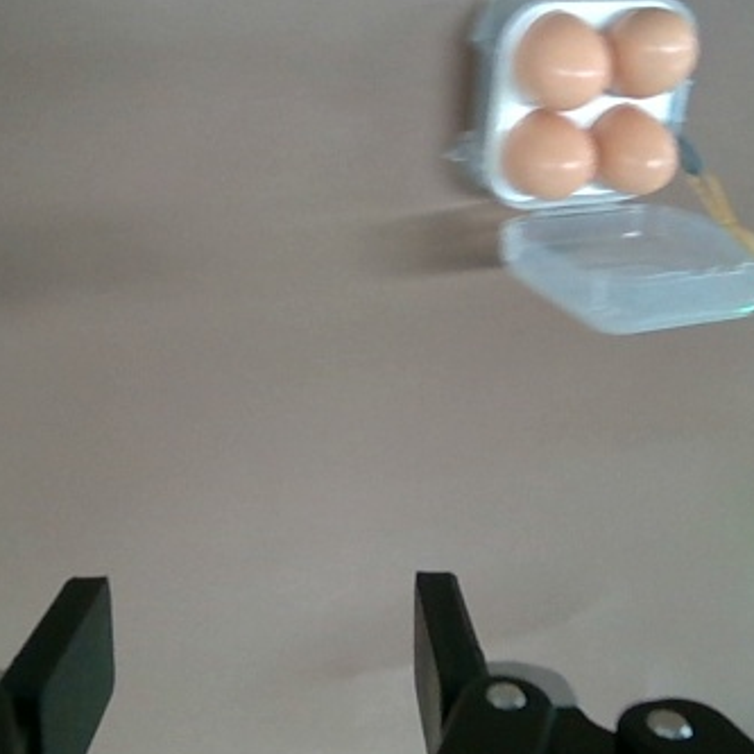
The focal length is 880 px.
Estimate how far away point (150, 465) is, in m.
0.477
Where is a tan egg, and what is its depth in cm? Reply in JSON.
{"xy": [546, 150], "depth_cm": 41.2}
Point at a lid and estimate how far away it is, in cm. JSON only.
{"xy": [617, 277], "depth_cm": 35.8}
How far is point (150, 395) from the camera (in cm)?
45.8
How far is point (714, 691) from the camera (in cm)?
75.6
